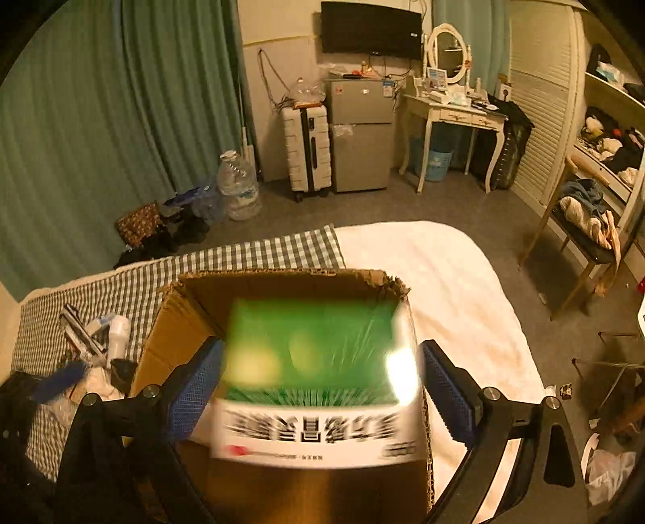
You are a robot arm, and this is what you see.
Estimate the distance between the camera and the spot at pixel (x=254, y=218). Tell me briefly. Roughly 156 cm from the viewpoint.
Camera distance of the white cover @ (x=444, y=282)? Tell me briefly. Approximately 38 cm.
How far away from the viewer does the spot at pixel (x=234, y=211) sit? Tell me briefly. Looks like 148 cm.
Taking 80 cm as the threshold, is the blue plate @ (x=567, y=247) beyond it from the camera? This image doesn't seem to have a blue plate in it.
